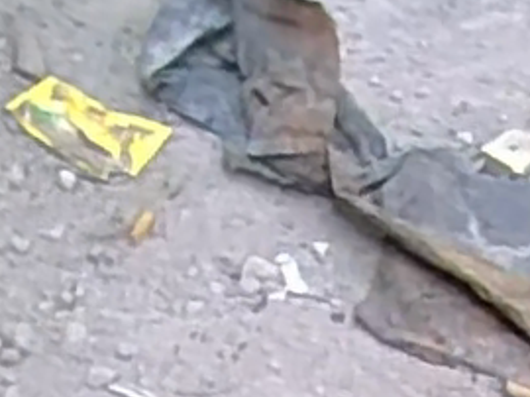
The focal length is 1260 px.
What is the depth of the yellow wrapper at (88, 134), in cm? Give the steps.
Endpoints: (9, 101), (151, 162)
Real size ≈ 10.0 cm
Apparent size = √((151 - 9)² + (162 - 101)²) = 155 px
Depth = focal length · real size / apparent size = 1260 · 10.0 / 155 = 81.3 cm
